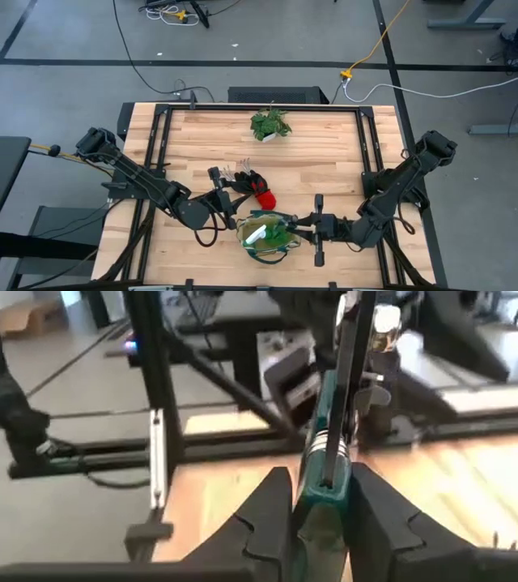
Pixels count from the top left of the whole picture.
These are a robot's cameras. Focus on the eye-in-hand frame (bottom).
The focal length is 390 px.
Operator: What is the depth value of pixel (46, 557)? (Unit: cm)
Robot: 159.6 cm.
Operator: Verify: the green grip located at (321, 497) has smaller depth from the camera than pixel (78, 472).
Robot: Yes.
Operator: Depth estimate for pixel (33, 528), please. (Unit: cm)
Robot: 176.1 cm.
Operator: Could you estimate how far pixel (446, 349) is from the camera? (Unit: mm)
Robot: 249 mm.
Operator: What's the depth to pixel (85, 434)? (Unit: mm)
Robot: 2587 mm.
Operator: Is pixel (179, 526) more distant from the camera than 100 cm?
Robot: No.
